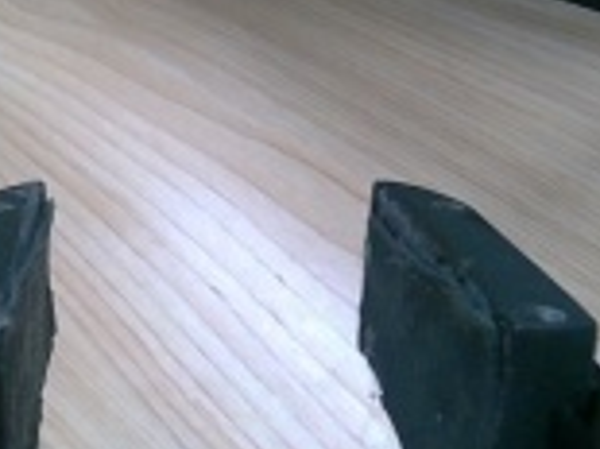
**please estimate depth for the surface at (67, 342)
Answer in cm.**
22.6 centimetres.

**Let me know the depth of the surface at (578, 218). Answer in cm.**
22.6 centimetres.

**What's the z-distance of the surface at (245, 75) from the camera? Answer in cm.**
27.0 centimetres.

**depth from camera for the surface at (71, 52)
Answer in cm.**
28.9 centimetres.

